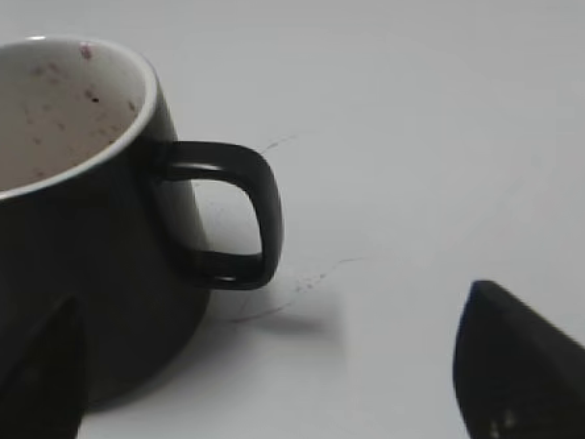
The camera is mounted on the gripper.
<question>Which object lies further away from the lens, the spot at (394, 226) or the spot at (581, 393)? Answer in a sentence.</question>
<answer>It's the spot at (394, 226).</answer>
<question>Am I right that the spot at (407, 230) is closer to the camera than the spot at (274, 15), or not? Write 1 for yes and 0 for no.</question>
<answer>1</answer>
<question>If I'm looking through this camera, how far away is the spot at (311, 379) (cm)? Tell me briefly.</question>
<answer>About 21 cm from the camera.</answer>
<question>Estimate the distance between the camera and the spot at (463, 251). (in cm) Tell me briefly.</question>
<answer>Around 25 cm.</answer>
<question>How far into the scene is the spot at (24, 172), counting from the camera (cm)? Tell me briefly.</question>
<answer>Approximately 24 cm.</answer>
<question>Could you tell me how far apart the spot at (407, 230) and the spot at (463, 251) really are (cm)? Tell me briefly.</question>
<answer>Somewhere around 2 cm.</answer>
